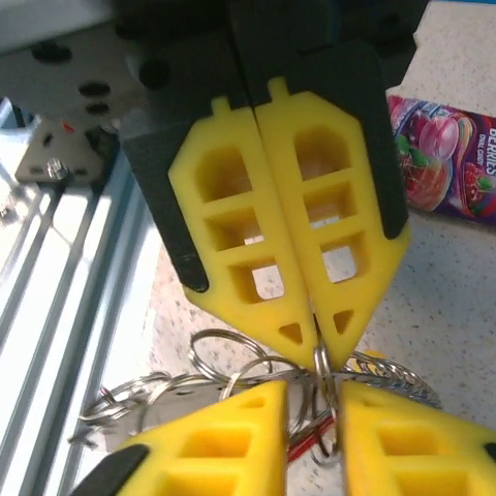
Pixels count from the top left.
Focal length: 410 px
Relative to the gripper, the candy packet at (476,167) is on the right.
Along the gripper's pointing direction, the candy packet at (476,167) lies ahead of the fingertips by 254 mm.
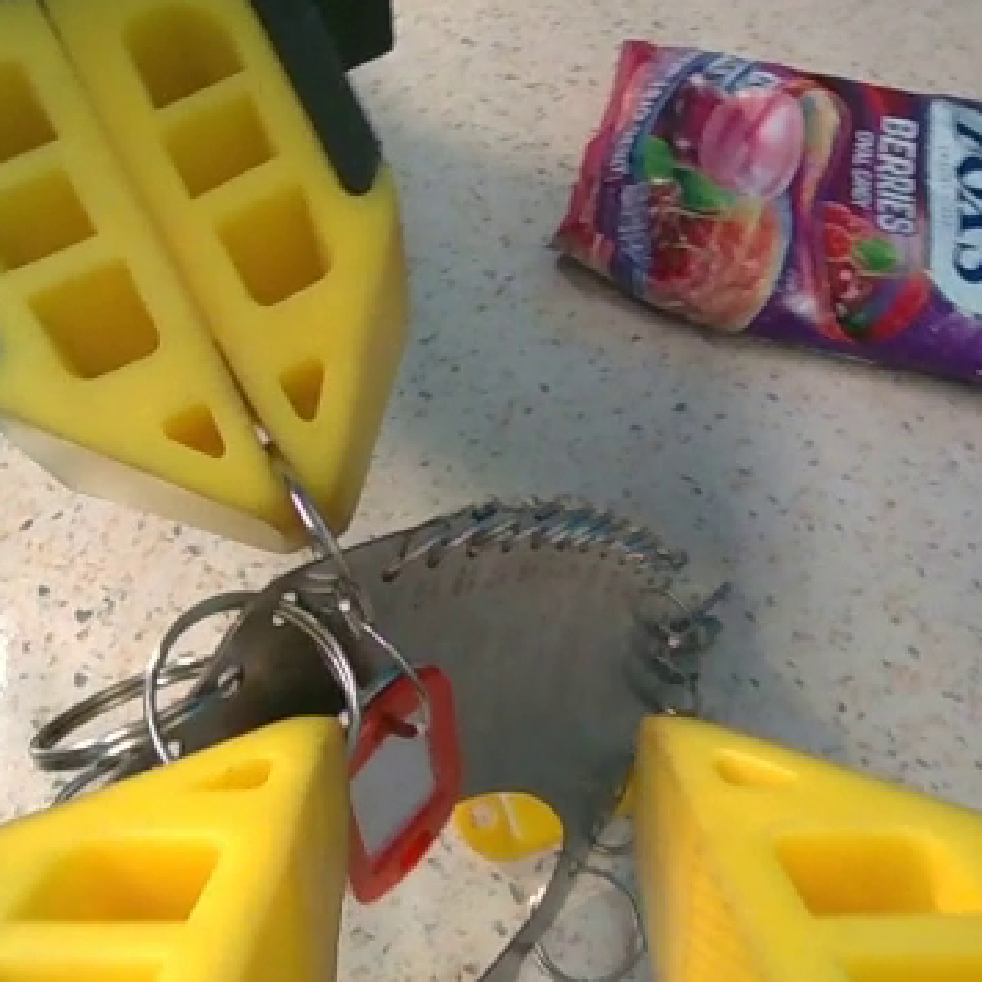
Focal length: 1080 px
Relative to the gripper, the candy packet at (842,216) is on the right.
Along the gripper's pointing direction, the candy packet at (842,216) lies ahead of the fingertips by 248 mm.
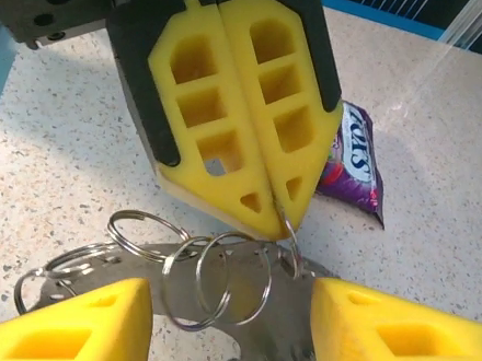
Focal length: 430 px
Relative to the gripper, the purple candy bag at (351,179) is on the right.
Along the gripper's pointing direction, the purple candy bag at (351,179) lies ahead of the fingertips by 229 mm.
